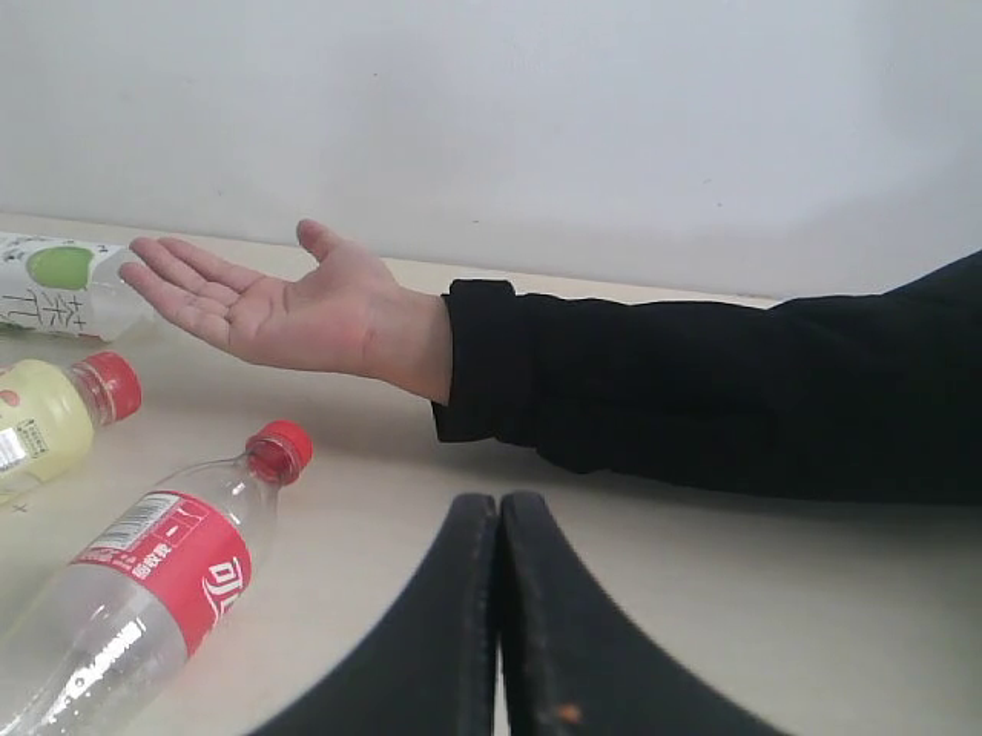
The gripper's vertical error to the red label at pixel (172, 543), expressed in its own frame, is 11 cm down.
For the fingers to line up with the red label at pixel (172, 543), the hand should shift 13 cm to the left.
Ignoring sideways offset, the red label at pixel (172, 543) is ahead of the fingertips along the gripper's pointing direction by 16 cm.
